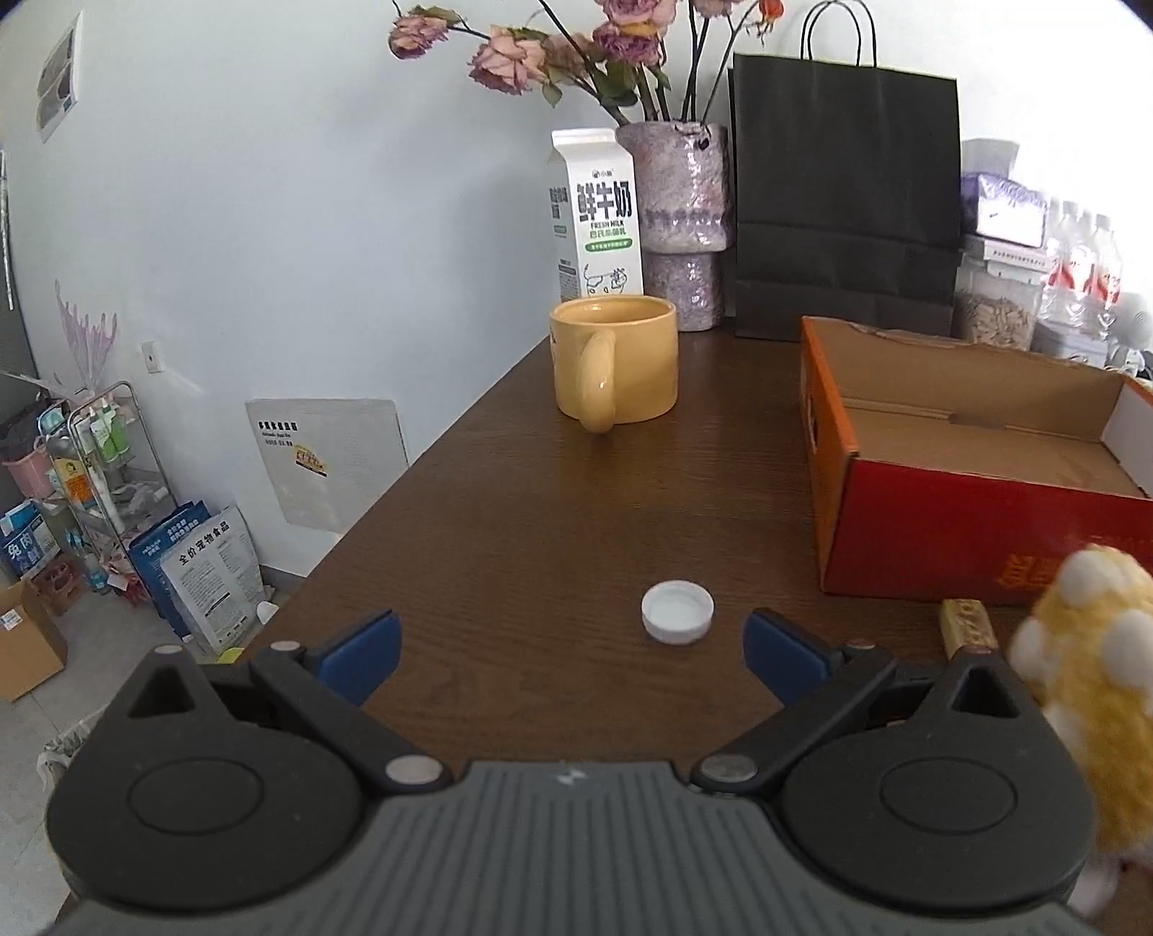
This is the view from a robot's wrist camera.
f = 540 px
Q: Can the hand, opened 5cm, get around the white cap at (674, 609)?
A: yes
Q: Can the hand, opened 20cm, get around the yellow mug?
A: yes
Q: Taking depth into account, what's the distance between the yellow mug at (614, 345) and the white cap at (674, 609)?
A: about 19.6cm
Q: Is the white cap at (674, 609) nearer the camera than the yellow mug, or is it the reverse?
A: the white cap
